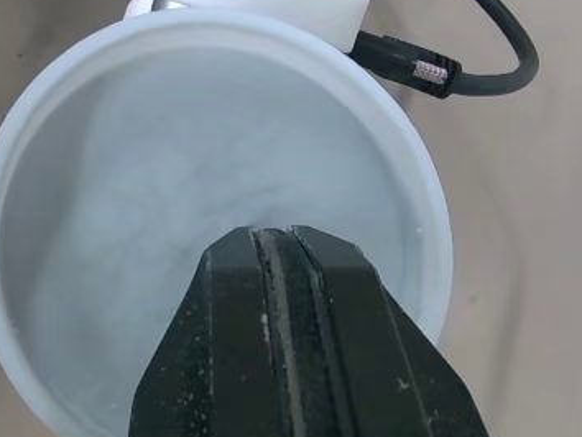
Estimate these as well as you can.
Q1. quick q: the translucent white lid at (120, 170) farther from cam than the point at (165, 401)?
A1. Yes

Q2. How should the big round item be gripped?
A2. Gently, by its rim.

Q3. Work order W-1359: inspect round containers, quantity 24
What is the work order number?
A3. The work order number is W-1359.

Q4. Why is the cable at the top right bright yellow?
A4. It isn't; it's dark grey or black.

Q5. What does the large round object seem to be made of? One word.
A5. Plastic

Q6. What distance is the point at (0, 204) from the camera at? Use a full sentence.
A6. The camera sees the point at (0, 204) at a depth of 3.3 inches.

